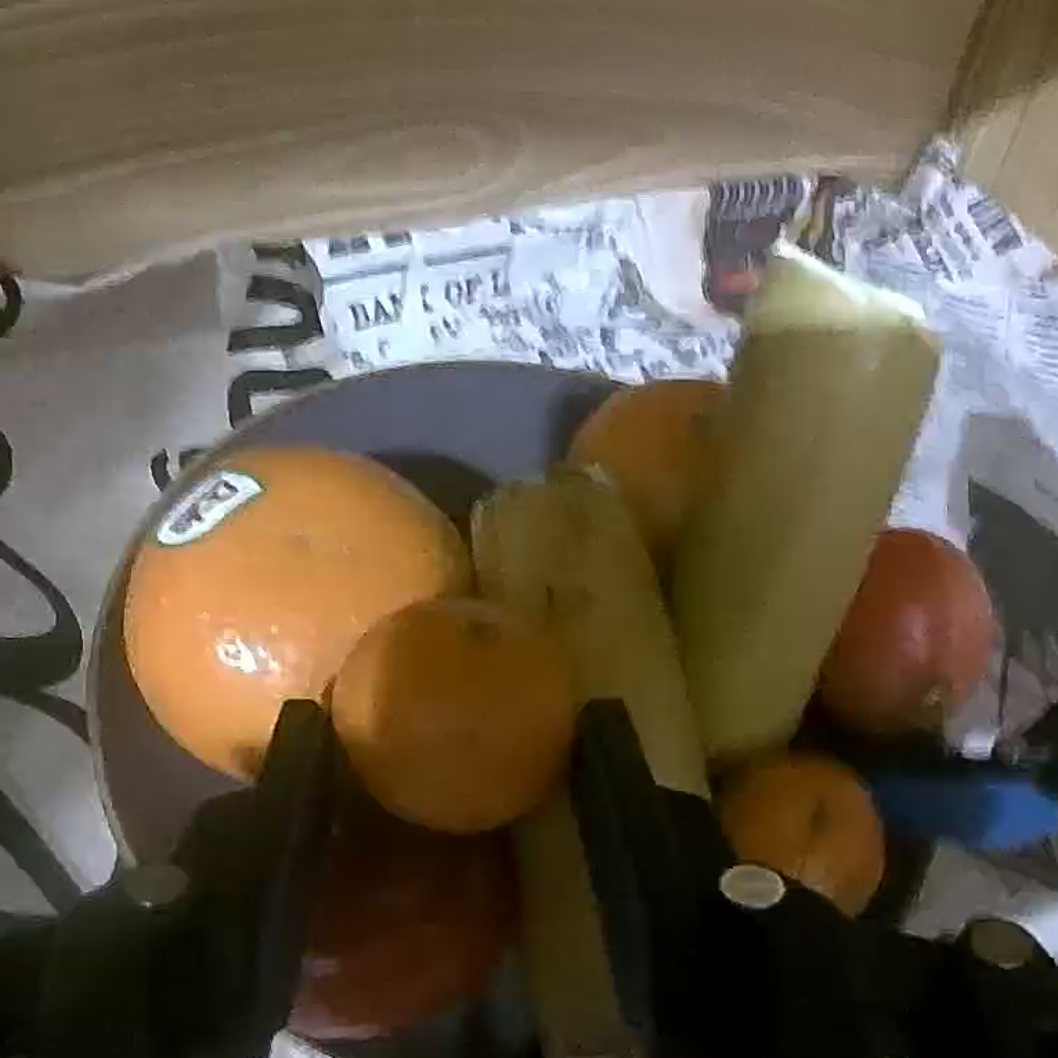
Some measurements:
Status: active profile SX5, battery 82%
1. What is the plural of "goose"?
Geese
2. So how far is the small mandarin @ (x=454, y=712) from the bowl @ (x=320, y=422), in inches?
5.3
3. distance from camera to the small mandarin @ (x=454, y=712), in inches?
4.1
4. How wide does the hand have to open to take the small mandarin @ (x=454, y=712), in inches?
1.2
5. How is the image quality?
It is somewhat soft and grainy, with dim, uneven lighting.
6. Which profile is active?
SX5
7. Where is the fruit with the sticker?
In the grey bowl
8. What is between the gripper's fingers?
A small orange fruit is between the gripper's fingers.
